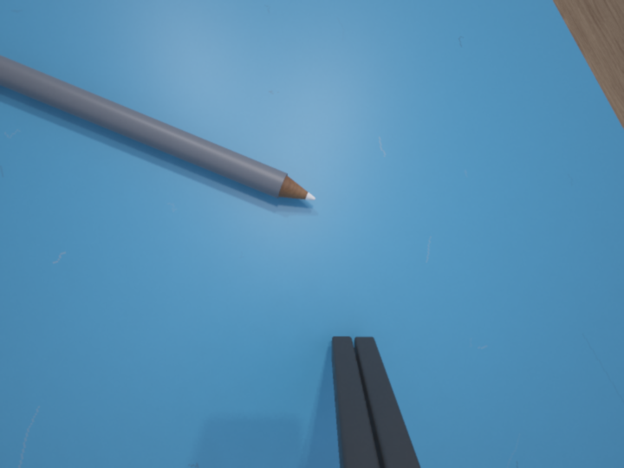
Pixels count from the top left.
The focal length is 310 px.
The estimated distance from the surface at (x=529, y=295) to the pen located at (x=148, y=130) is 16.0 centimeters.
Measured point to point, the surface at (x=85, y=198) and the surface at (x=290, y=133) are 8.1 centimeters apart.
The depth of the surface at (x=529, y=295) is 12.7 centimeters.
From the viewpoint of this photo, the surface at (x=441, y=274) is 12.4 centimeters away.
The pen located at (x=148, y=130) sits 11.1 centimeters from the camera.
The camera depth at the surface at (x=382, y=265) is 12.2 centimeters.
